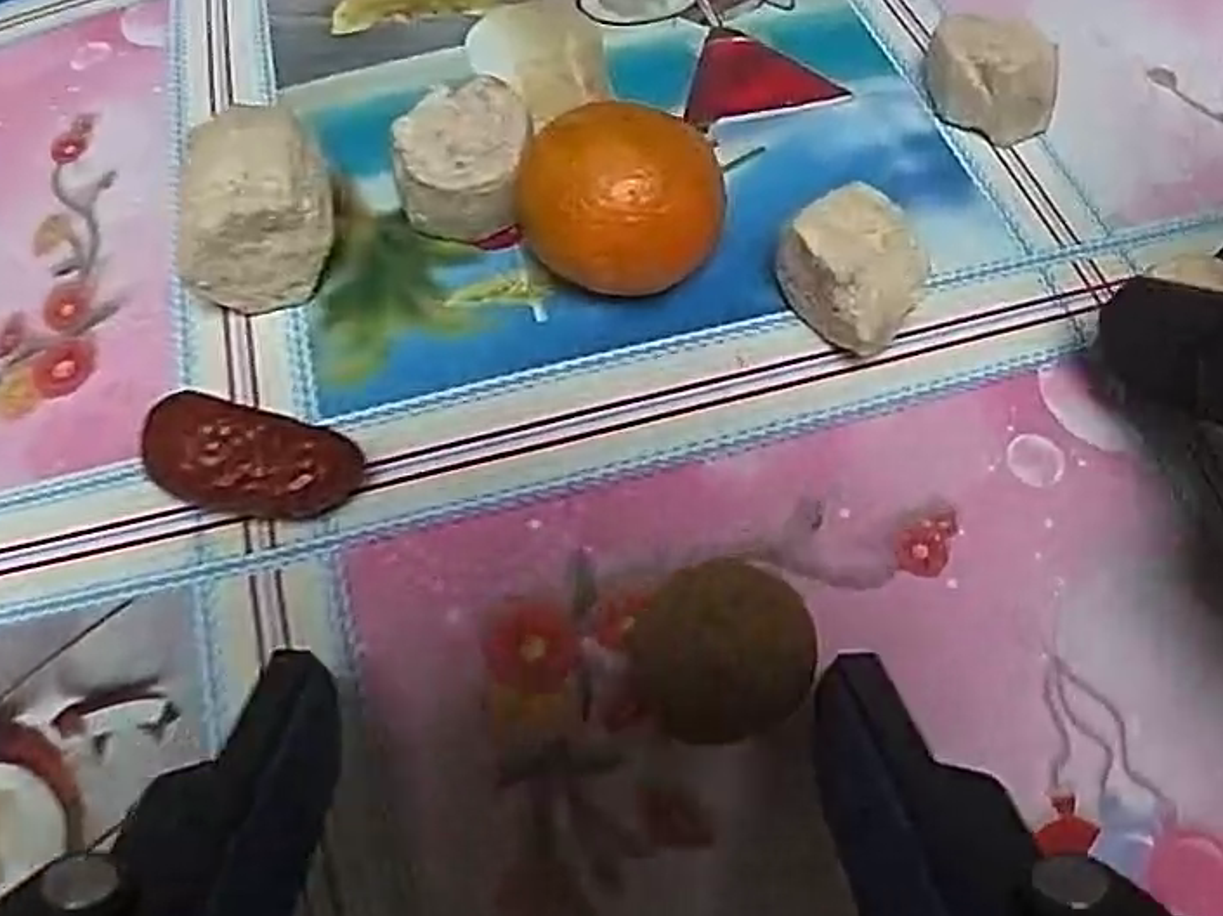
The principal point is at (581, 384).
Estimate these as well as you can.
(1) Where in 3D space is the dark red date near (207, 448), relative to the camera? Use the camera axes x forward, y left, z up and give the answer in m.
Solution: (0.140, 0.050, -0.007)
